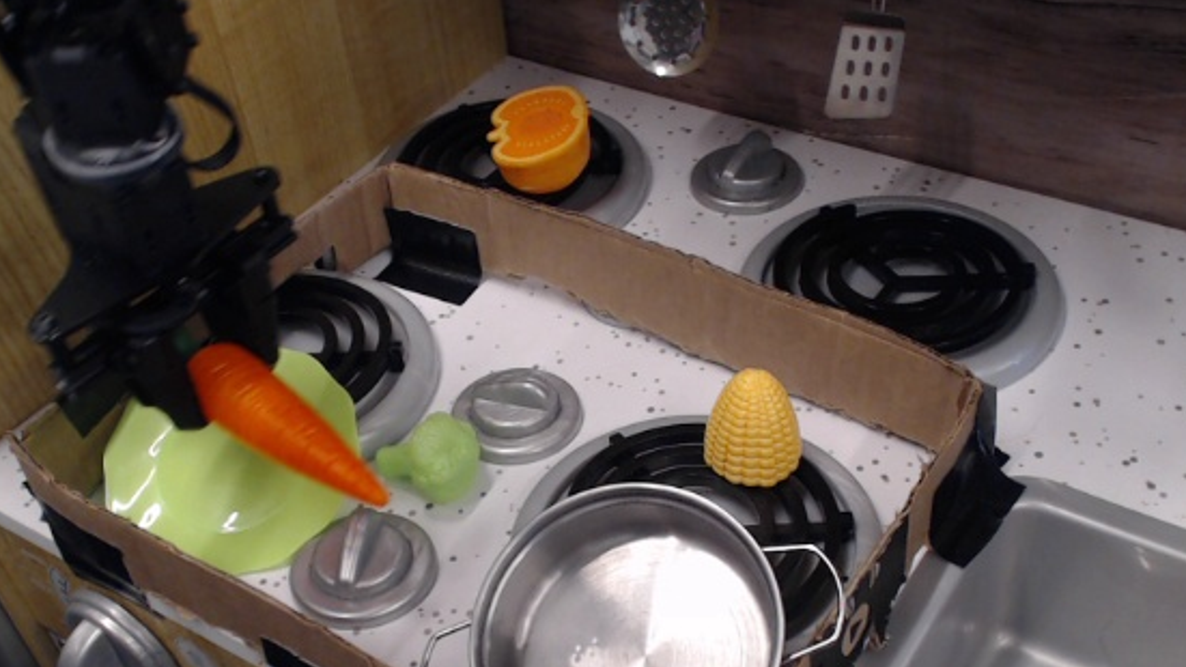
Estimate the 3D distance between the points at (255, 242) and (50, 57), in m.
0.106
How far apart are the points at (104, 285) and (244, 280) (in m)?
0.047
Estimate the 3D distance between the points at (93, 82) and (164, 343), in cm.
9.0
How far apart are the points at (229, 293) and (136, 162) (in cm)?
7.8
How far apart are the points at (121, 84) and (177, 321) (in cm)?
9.4
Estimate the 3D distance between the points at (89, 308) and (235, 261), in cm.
5.5
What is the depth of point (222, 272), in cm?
44.9
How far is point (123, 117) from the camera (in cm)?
37.7
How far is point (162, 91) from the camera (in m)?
0.385
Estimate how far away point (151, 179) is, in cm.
39.8
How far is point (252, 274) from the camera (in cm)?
44.9
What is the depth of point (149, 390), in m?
0.436
